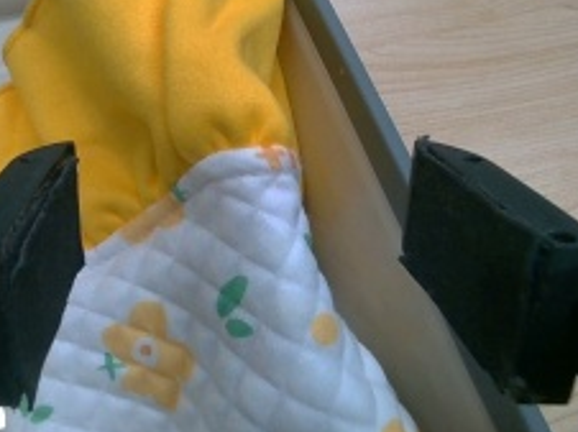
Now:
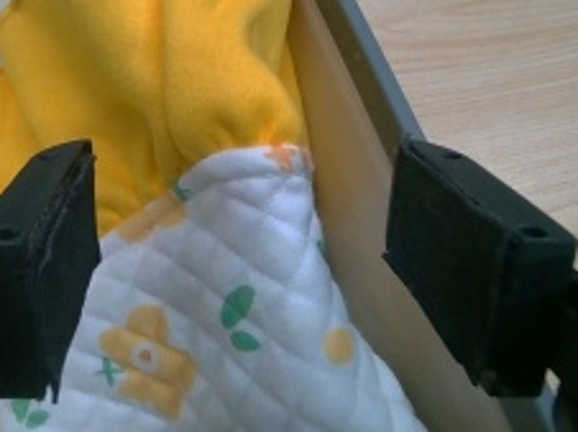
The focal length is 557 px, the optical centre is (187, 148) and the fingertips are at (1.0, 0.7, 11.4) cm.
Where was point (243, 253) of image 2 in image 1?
[237, 246]
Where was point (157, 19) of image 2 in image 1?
[158, 34]
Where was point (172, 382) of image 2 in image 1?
[171, 374]
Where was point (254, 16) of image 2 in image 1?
[247, 33]
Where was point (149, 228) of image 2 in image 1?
[150, 229]
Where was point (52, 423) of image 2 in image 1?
[56, 417]
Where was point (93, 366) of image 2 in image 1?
[96, 362]
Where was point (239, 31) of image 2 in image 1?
[232, 45]
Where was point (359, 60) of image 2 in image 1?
[343, 74]
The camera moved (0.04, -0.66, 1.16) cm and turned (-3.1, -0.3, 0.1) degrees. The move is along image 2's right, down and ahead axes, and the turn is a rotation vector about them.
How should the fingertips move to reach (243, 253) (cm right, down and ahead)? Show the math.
Same point in image 1: (237, 246)
Lens distortion: small
Without the rotation = (237, 246) rotated by (3.1, 0.3, -0.1) degrees = (240, 215)
Parallax in y = 215 - 253 = -38 px
Pixels from centre = 215 - 148 = 67 px
Depth = (focal length · move down - pixels from centre · move ahead) / parallax = (557 · (-0.66) - 67 · 1.16) / (-38) = (-367.62 - 77.72) / (-38) = -445.34 / (-38) = 11.7 cm
Right of the camera = (x - centre x) · depth / focal length = (243 - 187) · 11.7 / 557 = 1.2 cm
Down from the camera = (y - centre y) · depth / focal length = (253 - 148) · 11.7 / 557 = 2.2 cm
From the fingertips = (right, down, depth) - fingertips = (1.2, 2.2, 11.7) - (1.0, 0.7, 11.4) = (0.2, 1.5, 0.3) cm
If I closed now, would that point be between the fingertips? maybe
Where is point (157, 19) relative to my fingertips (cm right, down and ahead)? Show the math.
Same point in image 1: (158, 34)
Lens distortion: small
Without the rotation = (158, 34) rotated by (3.1, 0.3, -0.1) degrees = (160, 2)
Parallax in y = 2 - 19 = -17 px
Pixels from centre = 2 - 148 = -146 px
Depth = (focal length · move down - pixels from centre · move ahead) / parallax = (557 · (-0.66) - (-146) · 1.16) / (-17) = (-367.62 - (-169.36)) / (-17) = -198.26 / (-17) = 11.7 cm
Right of the camera = (x - centre x) · depth / focal length = (157 - 187) · 11.7 / 557 = -0.6 cm
Down from the camera = (y - centre y) · depth / focal length = (19 - 148) · 11.7 / 557 = -2.7 cm
From the fingertips = (right, down, depth) - fingertips = (-0.6, -2.7, 11.7) - (1.0, 0.7, 11.4) = (-1.6, -3.4, 0.3) cm
If I closed now, would that point be between the fingertips? no
